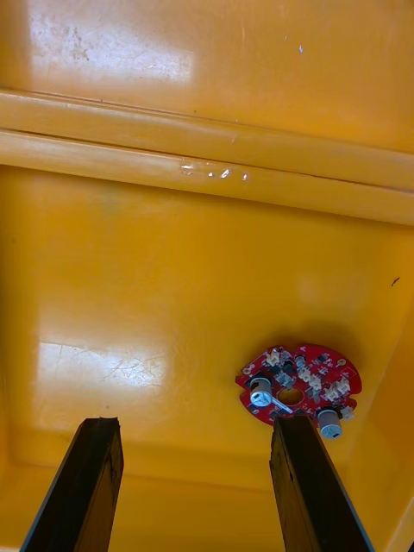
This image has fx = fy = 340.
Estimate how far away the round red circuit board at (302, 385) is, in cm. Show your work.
Physical size ≈ 9.0 cm
Edge pixels: (240, 385), (360, 385)
Size in pixels = 360 - 240 = 120 px
Distance from the camera = focal length × physical size / size in pixels = 340 × 9.0 / 120 = 25.5 cm
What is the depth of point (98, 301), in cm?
24.5
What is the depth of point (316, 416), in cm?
26.6
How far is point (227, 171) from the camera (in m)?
0.152
